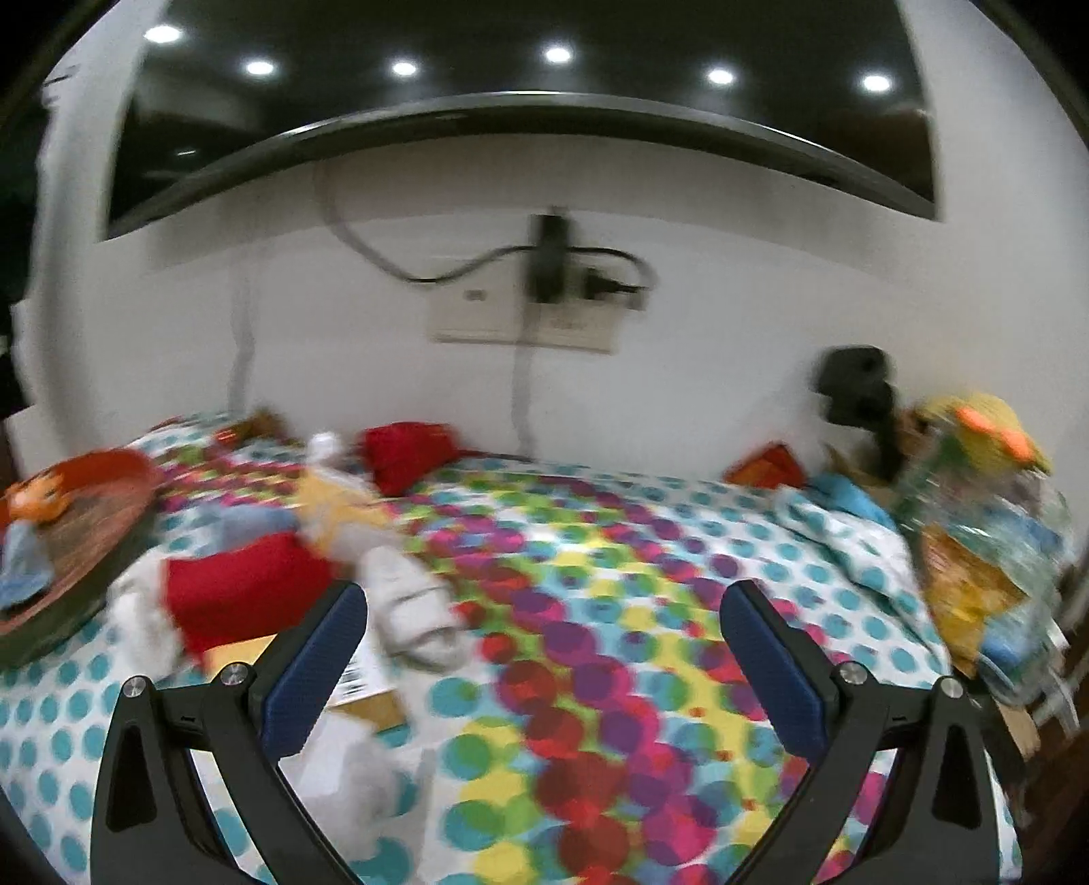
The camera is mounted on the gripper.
### Hey, how wide's the red cloth at (399, 453)?
0.050 m

### How far does the camera sit from the red cloth at (399, 453)?
0.326 m

